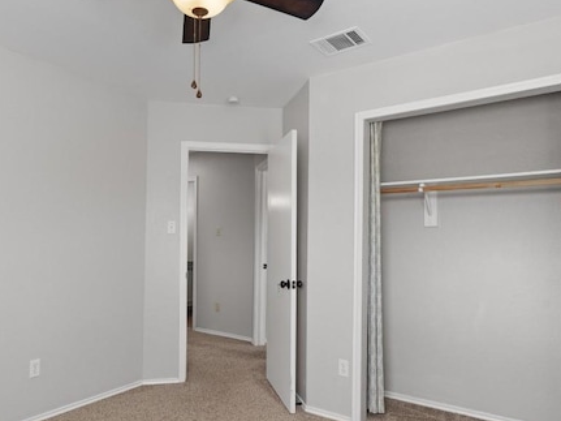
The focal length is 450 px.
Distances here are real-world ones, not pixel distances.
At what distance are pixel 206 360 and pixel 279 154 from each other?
2199mm

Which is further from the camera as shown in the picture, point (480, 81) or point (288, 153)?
point (288, 153)

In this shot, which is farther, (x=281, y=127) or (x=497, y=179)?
(x=281, y=127)

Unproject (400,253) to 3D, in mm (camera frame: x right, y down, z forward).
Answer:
(904, 335, 3603)

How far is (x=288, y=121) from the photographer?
12.8 feet

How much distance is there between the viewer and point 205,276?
5.74 meters

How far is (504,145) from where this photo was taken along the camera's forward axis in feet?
10.5

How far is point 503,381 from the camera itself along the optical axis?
3.19m

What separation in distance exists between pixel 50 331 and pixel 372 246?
2.33m

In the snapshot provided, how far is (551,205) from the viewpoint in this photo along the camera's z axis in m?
3.10

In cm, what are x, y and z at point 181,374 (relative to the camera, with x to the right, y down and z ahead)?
(-84, 139, 372)

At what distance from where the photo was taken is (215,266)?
565 cm

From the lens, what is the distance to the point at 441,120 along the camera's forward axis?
342 centimetres

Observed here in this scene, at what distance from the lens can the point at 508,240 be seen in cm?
323

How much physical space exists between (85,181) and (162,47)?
1.16 meters

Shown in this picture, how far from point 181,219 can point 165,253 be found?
1.05 ft

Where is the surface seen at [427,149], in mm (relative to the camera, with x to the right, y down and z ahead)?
(1052, -438, 3470)

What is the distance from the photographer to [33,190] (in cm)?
285

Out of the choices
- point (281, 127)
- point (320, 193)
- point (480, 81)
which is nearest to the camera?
point (480, 81)

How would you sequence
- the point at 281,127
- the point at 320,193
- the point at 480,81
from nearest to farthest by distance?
the point at 480,81
the point at 320,193
the point at 281,127

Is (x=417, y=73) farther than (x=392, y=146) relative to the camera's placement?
No

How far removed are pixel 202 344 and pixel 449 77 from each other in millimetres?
3644

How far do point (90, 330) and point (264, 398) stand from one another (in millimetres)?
1414
